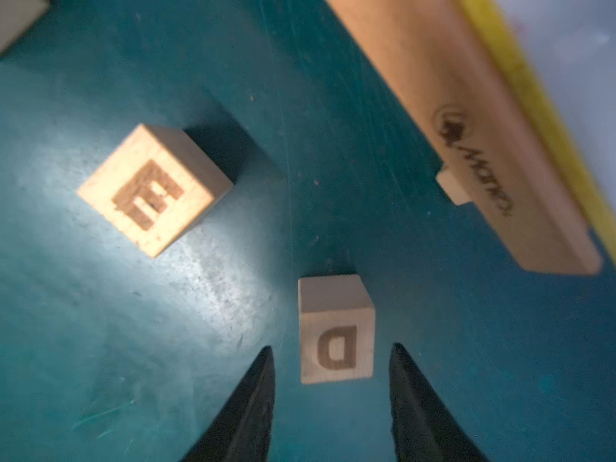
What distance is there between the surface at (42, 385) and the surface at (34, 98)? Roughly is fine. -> 118 millimeters
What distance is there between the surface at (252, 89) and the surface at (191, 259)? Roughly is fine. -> 74 millimeters
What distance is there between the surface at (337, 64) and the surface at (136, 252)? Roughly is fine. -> 116 millimeters
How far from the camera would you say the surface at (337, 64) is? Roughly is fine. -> 107 millimeters
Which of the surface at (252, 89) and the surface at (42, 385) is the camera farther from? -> the surface at (42, 385)
